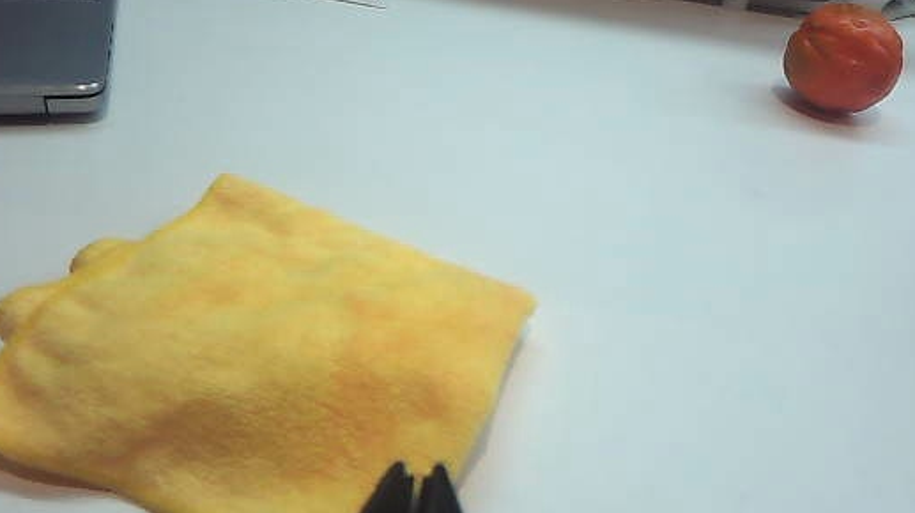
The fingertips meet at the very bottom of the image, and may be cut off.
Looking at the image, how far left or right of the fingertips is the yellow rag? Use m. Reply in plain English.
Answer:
I'd say 0.073 meters to the left.
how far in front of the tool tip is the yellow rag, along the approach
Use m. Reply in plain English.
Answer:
Approx. 0.133 meters.
